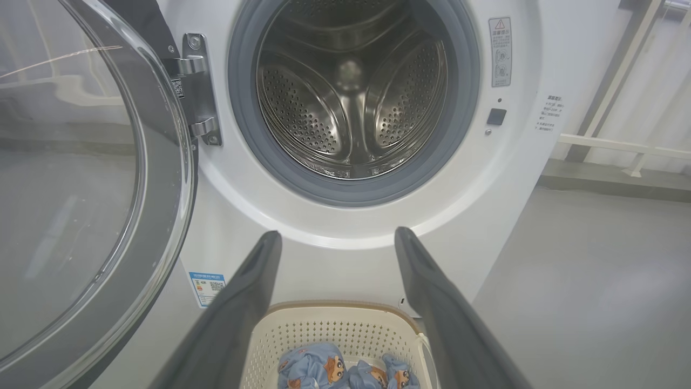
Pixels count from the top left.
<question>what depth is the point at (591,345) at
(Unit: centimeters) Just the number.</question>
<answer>58.0</answer>
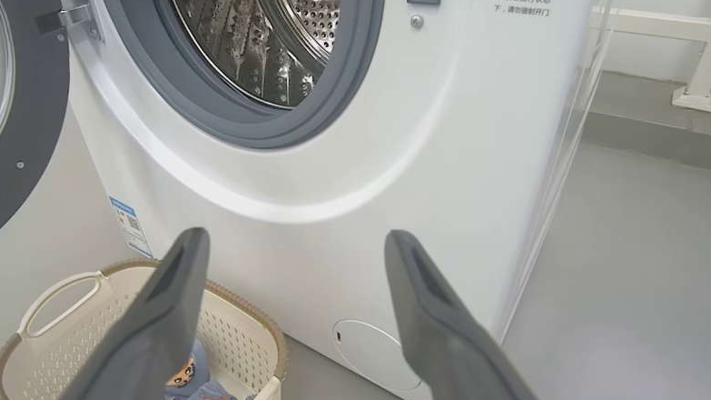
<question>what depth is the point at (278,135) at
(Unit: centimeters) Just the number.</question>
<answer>42.1</answer>
